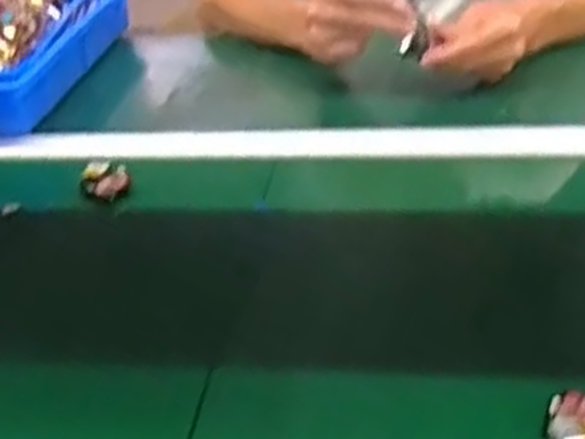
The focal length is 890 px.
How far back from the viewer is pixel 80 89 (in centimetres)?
105.5

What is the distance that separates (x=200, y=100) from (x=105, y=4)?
0.203 m

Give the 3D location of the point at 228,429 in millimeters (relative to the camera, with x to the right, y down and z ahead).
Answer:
(-39, 130, 541)

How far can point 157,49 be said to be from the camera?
1.102m

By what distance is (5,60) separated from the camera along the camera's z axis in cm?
90.7

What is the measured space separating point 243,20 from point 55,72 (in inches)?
10.34

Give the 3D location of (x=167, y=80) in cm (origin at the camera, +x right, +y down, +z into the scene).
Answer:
(-15.1, -16.7, 108.8)

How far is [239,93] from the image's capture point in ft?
3.197

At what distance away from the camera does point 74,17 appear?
1.021 metres

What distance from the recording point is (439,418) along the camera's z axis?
0.521 metres

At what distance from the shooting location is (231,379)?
1.872 feet

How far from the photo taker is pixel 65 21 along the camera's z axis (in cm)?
101.9

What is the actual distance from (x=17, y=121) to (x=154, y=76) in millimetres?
241

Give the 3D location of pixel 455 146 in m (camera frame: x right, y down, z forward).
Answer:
(0.153, -0.067, 0.843)

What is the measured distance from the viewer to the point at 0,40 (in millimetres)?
919
